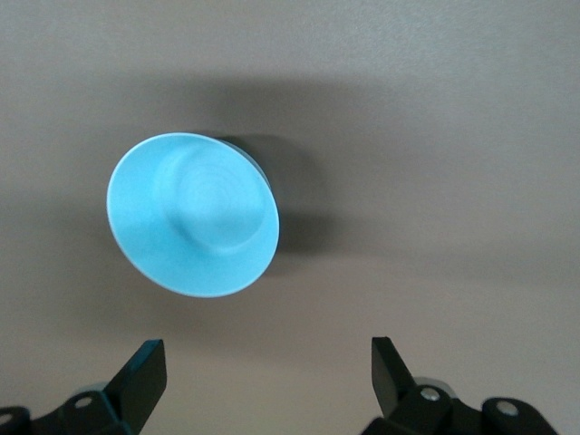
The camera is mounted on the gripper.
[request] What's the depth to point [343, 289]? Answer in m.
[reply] It's roughly 0.30 m from the lens.
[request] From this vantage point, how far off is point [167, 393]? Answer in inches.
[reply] Somewhere near 15 in.
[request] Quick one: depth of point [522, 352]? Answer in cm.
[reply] It's about 30 cm away.
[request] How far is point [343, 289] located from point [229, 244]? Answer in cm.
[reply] 10 cm or so.
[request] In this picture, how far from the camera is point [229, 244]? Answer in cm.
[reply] Its depth is about 29 cm.
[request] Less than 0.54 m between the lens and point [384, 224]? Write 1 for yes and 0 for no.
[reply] 1
